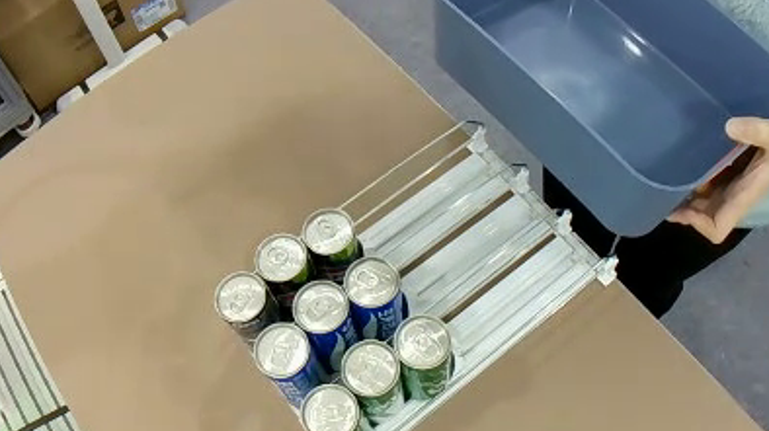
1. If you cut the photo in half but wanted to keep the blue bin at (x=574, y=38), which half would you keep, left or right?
right
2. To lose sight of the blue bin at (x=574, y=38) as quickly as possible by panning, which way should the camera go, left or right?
left
